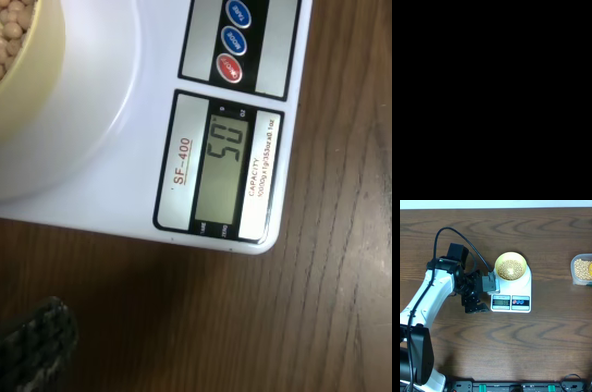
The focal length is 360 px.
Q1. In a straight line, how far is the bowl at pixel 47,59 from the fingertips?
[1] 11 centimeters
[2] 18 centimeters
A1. [1]

